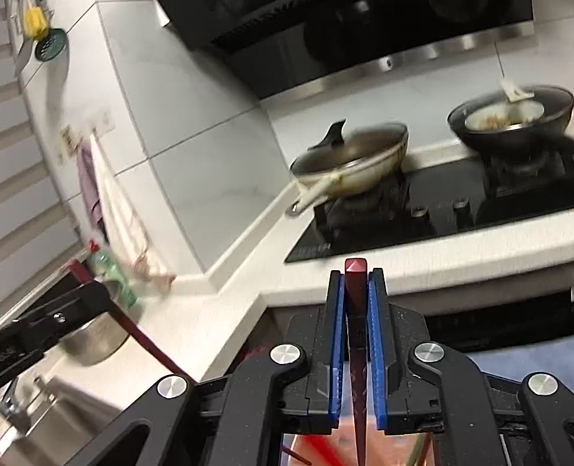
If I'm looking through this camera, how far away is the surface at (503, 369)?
around 42.2 cm
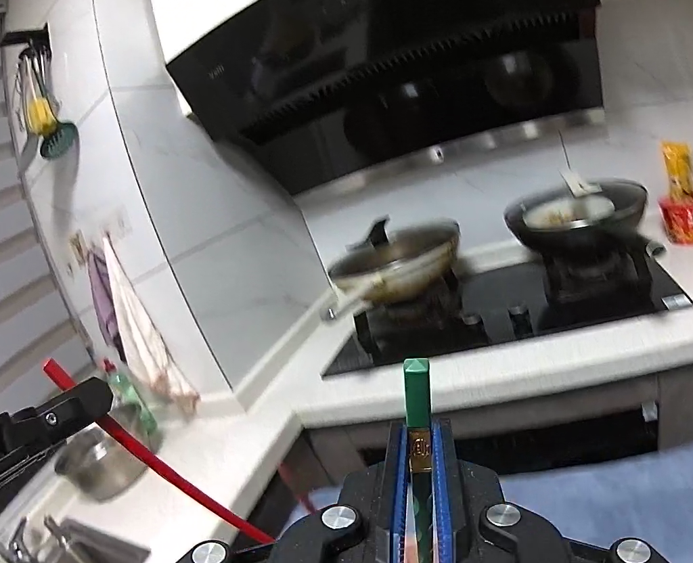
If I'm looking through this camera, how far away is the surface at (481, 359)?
around 69.7 cm
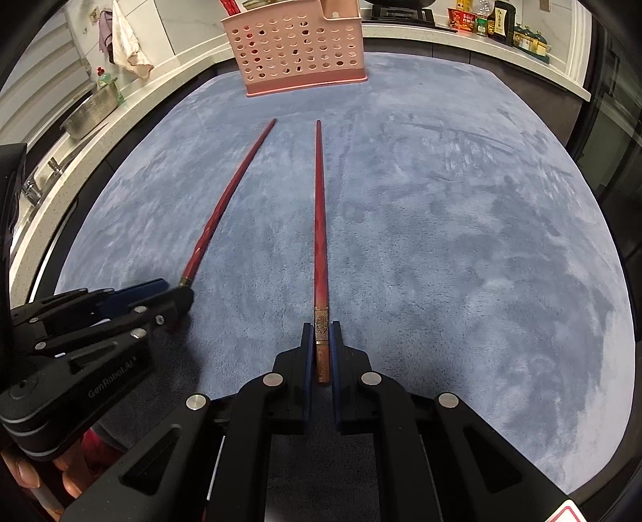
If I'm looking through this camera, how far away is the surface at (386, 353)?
around 11.8 cm
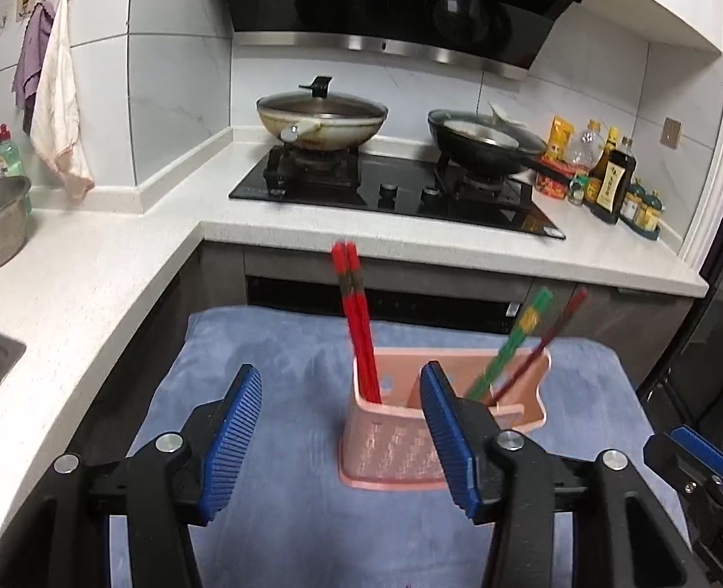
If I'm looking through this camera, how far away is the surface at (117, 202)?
around 60.2 cm
